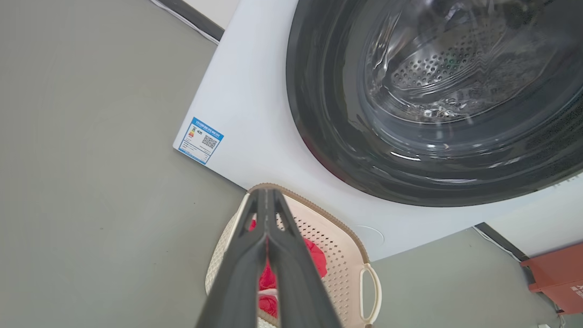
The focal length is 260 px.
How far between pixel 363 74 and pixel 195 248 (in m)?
0.442

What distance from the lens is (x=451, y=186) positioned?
18.53 inches

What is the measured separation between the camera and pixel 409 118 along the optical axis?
458 millimetres

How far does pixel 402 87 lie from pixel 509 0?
0.161 meters

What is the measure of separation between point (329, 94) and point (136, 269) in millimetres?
441

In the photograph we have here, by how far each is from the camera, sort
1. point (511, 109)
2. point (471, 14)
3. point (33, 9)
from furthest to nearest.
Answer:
point (33, 9) → point (511, 109) → point (471, 14)

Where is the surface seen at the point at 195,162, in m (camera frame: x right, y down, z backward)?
(-0.233, -0.002, -0.608)

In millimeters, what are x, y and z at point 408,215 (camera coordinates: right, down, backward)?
(250, 111, -579)

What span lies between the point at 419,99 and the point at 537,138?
185 mm

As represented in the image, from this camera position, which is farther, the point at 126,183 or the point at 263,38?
the point at 126,183

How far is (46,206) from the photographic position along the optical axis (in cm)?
39.4

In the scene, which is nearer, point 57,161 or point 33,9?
point 57,161

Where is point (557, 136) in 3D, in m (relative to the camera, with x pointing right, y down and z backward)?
(0.398, -0.042, -0.400)

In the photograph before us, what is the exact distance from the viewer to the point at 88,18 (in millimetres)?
644

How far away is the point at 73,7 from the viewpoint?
2.078 ft

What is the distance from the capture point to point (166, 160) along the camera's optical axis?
0.568m

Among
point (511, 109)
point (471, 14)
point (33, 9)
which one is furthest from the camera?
point (33, 9)

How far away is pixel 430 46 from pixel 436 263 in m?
0.799

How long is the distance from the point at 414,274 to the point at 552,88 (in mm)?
634

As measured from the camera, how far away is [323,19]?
1.110ft

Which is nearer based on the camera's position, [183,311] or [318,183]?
[183,311]

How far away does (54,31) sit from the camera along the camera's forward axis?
564 millimetres

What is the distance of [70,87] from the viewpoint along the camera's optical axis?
20.48 inches
